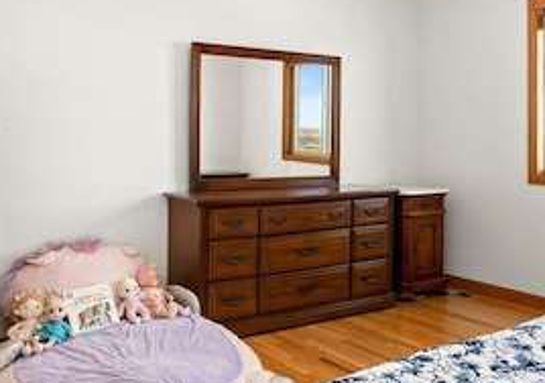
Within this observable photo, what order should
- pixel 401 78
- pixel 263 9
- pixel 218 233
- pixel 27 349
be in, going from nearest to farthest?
pixel 27 349
pixel 218 233
pixel 263 9
pixel 401 78

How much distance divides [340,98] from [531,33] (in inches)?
55.4

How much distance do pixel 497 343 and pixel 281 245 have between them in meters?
1.74

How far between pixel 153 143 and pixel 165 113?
213 mm

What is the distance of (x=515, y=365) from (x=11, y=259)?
254 centimetres

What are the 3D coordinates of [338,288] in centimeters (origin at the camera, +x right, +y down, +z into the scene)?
(44, 64, 393)

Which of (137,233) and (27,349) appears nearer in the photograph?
(27,349)

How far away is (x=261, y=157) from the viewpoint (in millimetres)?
4016

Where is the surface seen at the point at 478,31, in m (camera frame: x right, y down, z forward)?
(1.58, -1.24, 4.45)

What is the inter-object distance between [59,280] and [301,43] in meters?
2.39

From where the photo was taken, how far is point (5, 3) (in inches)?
121

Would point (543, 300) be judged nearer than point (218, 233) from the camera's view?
No

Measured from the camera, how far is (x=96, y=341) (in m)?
2.78

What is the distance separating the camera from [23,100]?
10.3 feet

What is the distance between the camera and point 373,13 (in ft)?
15.2

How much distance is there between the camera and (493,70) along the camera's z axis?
4365 millimetres

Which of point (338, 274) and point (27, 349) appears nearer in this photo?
point (27, 349)

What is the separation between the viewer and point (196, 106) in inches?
145

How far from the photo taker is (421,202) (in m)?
4.37

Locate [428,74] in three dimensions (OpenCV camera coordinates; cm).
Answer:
(131, -100, 491)

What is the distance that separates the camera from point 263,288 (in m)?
3.59

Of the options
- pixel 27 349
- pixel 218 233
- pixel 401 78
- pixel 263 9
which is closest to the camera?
pixel 27 349

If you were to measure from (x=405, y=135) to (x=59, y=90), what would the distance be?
9.47ft
